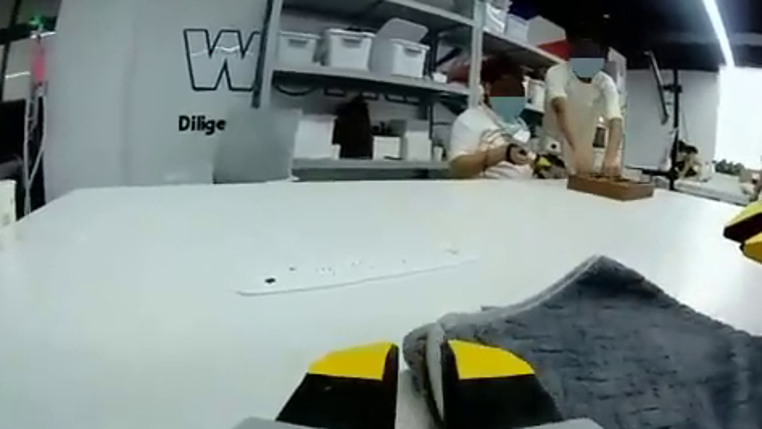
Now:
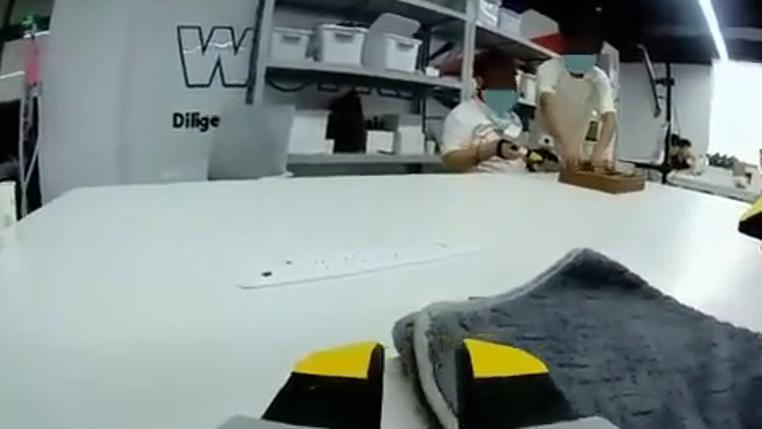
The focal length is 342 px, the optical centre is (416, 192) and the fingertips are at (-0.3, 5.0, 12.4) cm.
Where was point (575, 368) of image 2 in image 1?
[595, 382]
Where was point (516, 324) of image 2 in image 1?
[532, 336]
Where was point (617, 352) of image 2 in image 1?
[637, 364]
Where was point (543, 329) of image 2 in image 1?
[561, 341]
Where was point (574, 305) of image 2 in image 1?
[590, 315]
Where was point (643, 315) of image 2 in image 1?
[661, 324]
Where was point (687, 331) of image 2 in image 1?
[705, 340]
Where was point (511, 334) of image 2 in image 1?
[527, 346]
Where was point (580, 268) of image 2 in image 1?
[597, 277]
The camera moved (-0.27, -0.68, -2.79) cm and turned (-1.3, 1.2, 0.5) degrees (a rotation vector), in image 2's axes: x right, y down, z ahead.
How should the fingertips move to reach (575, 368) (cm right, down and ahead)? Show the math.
In image 1: (595, 382)
Lens distortion: too large to triangulate
Depth by eye ~ 17.5 cm
Right of the camera ~ 9.9 cm
Down from the camera ~ 11.0 cm
Offset = (right, down, depth) - fingertips = (9.9, 11.0, 17.5) - (-0.3, 5.0, 12.4) = (10.2, 6.0, 5.1) cm
Is that point where the fingertips would close? no
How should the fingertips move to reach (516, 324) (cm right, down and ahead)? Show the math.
In image 1: (532, 336)
Lens distortion: too large to triangulate
Depth by eye ~ 22.4 cm
Right of the camera ~ 7.1 cm
Down from the camera ~ 9.5 cm
Offset = (right, down, depth) - fingertips = (7.1, 9.5, 22.4) - (-0.3, 5.0, 12.4) = (7.4, 4.5, 10.0) cm
Is that point where the fingertips would close? no
